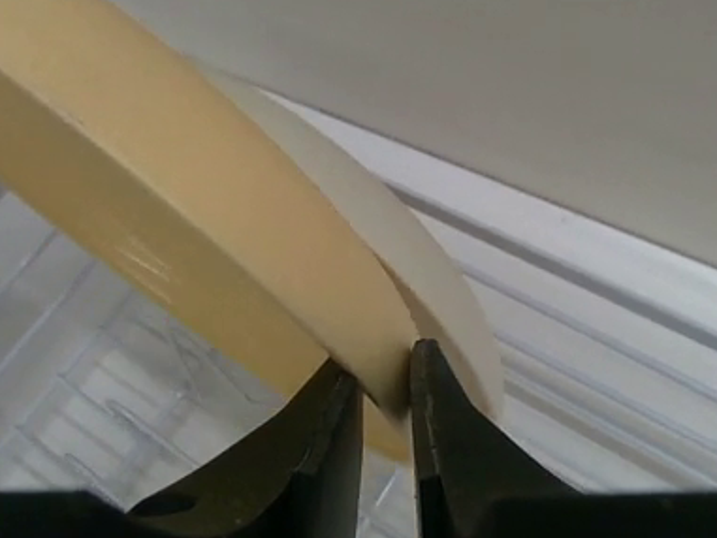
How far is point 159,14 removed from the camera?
470 mm

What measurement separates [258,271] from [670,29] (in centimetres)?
20.3

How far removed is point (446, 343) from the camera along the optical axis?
0.486ft

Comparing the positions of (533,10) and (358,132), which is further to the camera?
(358,132)

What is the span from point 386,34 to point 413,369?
0.26 metres

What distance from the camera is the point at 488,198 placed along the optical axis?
1.294 ft

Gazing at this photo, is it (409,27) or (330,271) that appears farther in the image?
(409,27)

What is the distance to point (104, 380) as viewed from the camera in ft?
1.28

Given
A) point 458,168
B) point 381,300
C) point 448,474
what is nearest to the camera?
point 448,474

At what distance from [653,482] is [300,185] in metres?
0.25

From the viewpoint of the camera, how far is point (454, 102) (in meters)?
0.36

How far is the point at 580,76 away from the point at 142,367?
25.7 centimetres

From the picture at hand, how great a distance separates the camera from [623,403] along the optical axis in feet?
1.08

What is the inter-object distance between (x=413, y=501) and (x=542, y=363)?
87 mm

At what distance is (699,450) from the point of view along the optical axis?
1.025 ft

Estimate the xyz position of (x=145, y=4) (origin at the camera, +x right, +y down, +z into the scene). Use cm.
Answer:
(-13.2, -16.5, 47.1)

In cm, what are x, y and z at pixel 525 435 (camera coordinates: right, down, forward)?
(7.6, 7.5, 33.2)

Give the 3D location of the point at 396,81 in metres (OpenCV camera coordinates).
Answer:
(0.020, -0.096, 0.379)

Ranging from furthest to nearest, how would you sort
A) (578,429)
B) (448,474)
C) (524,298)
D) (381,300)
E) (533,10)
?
(524,298) → (578,429) → (533,10) → (381,300) → (448,474)

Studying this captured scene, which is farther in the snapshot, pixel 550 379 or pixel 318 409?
pixel 550 379

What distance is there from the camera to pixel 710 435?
314 mm

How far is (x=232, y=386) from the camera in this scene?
14.72 inches

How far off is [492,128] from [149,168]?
0.28m
